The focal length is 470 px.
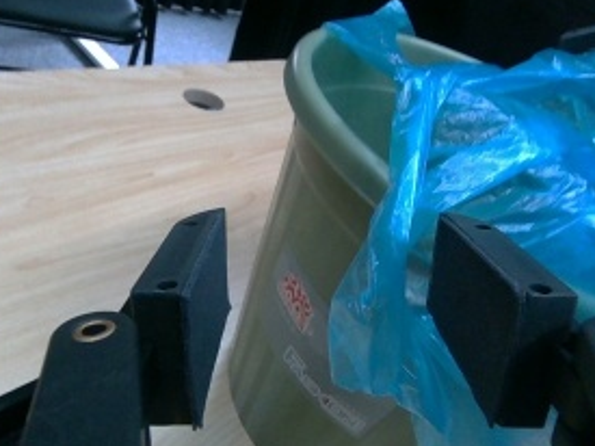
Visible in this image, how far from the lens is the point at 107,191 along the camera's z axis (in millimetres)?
383

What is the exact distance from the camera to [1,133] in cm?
39.1

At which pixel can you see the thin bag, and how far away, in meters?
[563,159], 0.153 meters

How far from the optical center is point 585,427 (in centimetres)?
6.9

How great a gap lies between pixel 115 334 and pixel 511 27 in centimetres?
142.5

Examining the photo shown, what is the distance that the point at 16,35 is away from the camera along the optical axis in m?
1.709

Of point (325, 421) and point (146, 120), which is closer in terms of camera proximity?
point (325, 421)

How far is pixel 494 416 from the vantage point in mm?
79

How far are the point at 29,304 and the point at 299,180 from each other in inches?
7.96

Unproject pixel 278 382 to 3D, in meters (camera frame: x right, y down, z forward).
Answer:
(-0.010, 0.080, 0.235)

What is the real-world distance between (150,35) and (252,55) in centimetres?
54.4

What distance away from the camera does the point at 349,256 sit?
178 millimetres

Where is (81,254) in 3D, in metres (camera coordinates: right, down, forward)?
(-0.152, 0.022, 0.326)

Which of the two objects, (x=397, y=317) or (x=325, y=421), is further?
(x=325, y=421)

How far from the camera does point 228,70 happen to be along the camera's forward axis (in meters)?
0.649

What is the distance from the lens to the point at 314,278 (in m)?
0.194

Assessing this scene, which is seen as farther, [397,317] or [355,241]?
[355,241]

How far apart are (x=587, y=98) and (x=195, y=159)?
1.168 ft
